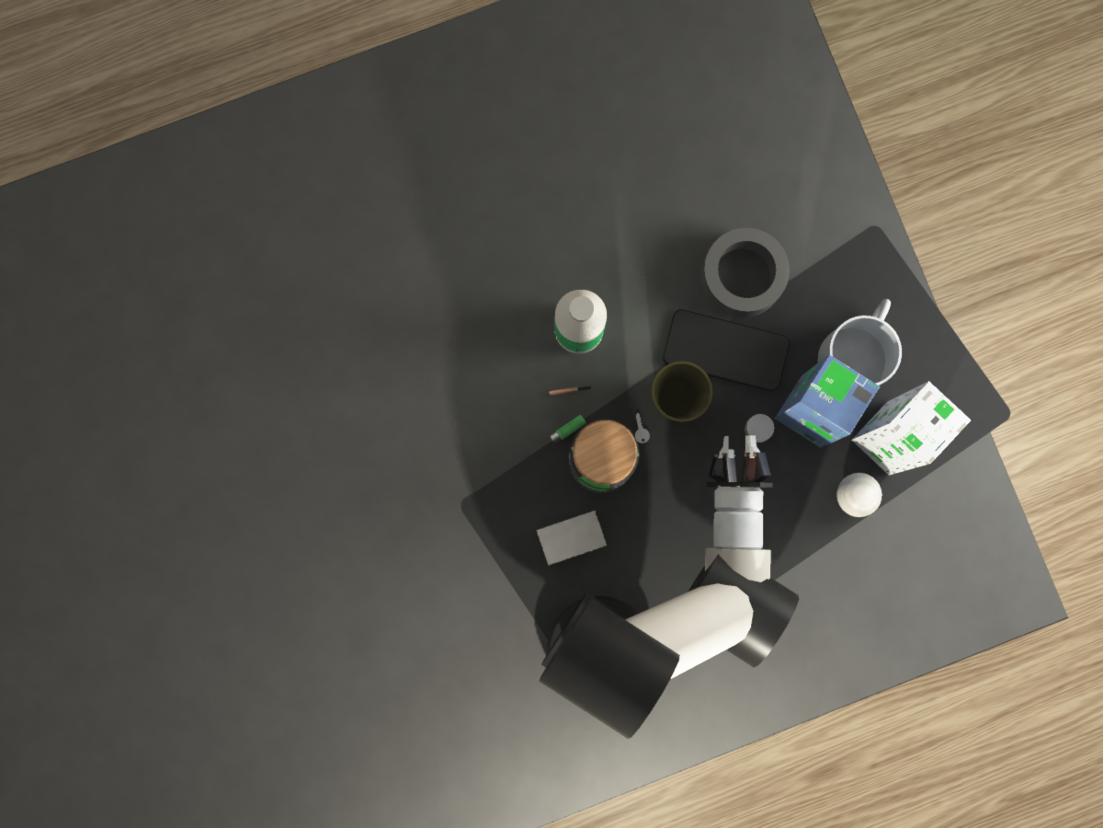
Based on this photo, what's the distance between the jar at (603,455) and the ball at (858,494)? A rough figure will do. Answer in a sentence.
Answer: A string stretched from the jar at (603,455) to the ball at (858,494) would measure 0.3 meters.
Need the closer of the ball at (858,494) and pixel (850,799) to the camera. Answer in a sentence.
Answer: Weighing the ball at (858,494) against pixel (850,799) for camera distance, the nearer is the ball at (858,494).
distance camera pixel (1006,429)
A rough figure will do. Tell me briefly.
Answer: The camera's distance to pixel (1006,429) comes out to 2.7 meters.
